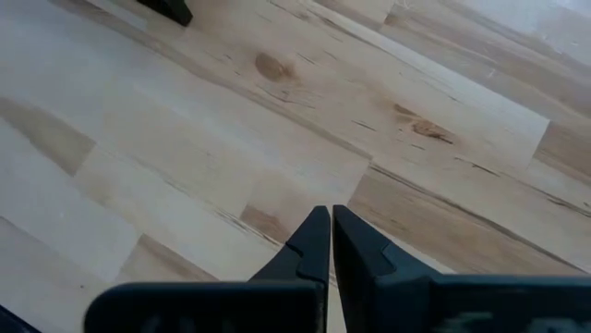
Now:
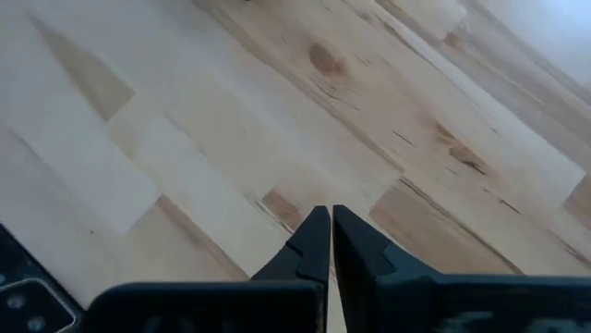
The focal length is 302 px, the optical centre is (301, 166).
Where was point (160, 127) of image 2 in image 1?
[126, 168]
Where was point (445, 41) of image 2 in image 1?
[386, 22]
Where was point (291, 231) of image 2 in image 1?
[275, 242]
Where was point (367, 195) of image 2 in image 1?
[342, 190]
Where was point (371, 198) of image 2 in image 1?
[346, 192]
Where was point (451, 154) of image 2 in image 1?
[414, 130]
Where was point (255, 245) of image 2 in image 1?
[242, 263]
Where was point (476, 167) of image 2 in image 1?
[441, 138]
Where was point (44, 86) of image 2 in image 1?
[5, 154]
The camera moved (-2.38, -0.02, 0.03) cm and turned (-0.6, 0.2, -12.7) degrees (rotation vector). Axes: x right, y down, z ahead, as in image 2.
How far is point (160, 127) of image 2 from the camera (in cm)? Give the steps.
Match in image 1: (126, 168)
Lens distortion: small
Without the rotation = (126, 168) rotated by (0.6, -0.2, 12.7) degrees = (129, 126)
Parallax in x = 129 - 160 = -31 px
Pixels from centre = 129 - 301 = -172 px
Depth = (focal length * move right - pixels from centre * move ahead) / parallax = (302 * (-2.38) - (-172) * 0.03) / (-31) = (-718.76 - (-5.16)) / (-31) = -713.6 / (-31) = 23.0 cm
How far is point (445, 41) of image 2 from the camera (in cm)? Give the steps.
Match in image 1: (386, 22)
Lens distortion: small
Without the rotation = (386, 22) rotated by (0.6, -0.2, 12.7) degrees = (415, 41)
Parallax in x = 415 - 445 = -30 px
Pixels from centre = 415 - 301 = 114 px
Depth = (focal length * move right - pixels from centre * move ahead) / parallax = (302 * (-2.38) - 114 * 0.03) / (-30) = (-718.76 - 3.42) / (-30) = -722.18 / (-30) = 24.1 cm
